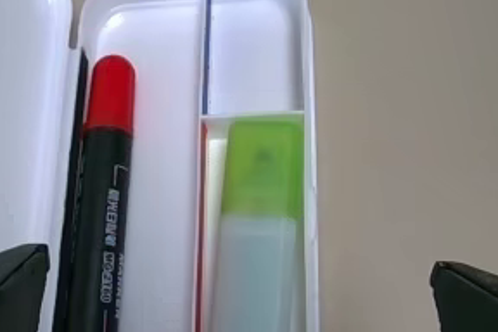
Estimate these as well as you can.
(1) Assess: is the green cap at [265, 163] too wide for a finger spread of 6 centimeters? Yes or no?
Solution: no
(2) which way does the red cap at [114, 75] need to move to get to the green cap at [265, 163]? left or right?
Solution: right
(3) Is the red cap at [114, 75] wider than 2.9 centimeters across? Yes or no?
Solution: no
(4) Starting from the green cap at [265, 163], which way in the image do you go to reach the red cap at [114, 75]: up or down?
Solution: up
